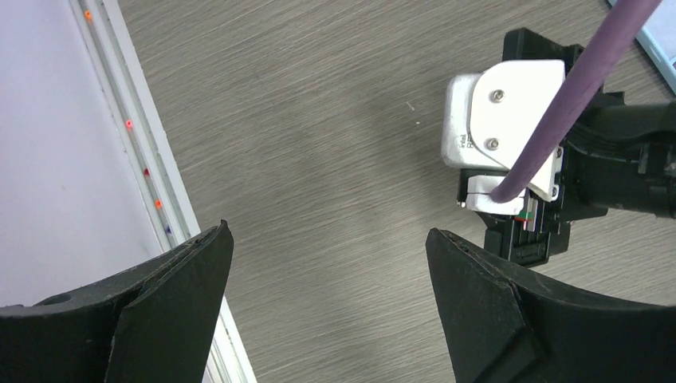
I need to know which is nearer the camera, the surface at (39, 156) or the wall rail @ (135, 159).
The surface at (39, 156) is nearer.
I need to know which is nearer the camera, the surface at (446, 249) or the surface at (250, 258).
The surface at (446, 249) is nearer.
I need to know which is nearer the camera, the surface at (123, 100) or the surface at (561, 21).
The surface at (561, 21) is nearer.
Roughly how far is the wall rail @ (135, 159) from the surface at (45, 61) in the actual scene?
5 in
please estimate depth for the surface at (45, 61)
Close to 13 in.
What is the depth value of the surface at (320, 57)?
13 in from the camera.
